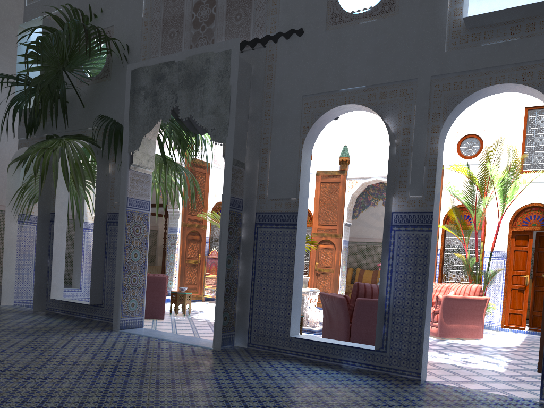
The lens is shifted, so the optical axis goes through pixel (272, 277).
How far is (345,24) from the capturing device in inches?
133

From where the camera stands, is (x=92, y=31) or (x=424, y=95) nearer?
(x=424, y=95)

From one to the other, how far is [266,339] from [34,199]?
3888 millimetres

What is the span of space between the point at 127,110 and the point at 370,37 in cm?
218

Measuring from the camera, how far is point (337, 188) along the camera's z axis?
8332 mm

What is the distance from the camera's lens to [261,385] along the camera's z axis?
2669 millimetres

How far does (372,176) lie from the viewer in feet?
26.4

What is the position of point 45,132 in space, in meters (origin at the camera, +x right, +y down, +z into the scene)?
(-2.56, -1.65, 5.28)

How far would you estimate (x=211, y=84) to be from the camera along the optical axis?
3653 millimetres

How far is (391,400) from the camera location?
99.9 inches

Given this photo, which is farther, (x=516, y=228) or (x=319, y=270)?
(x=319, y=270)

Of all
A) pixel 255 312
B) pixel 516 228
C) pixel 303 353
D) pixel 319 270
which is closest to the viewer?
pixel 303 353

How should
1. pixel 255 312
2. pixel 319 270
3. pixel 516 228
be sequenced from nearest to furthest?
pixel 255 312 → pixel 516 228 → pixel 319 270

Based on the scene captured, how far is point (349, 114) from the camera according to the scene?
8.30 meters

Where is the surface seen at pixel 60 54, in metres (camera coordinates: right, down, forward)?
(-2.01, -2.12, 4.41)

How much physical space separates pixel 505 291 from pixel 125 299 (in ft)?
18.2

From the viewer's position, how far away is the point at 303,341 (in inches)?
139

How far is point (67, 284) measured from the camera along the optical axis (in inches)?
369

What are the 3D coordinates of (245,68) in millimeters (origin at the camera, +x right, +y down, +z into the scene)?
(-211, -1678, 3741)

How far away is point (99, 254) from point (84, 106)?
1.61 metres

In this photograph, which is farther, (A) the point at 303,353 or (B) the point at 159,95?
(B) the point at 159,95

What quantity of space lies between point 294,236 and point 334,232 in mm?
4875

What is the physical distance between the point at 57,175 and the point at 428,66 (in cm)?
341
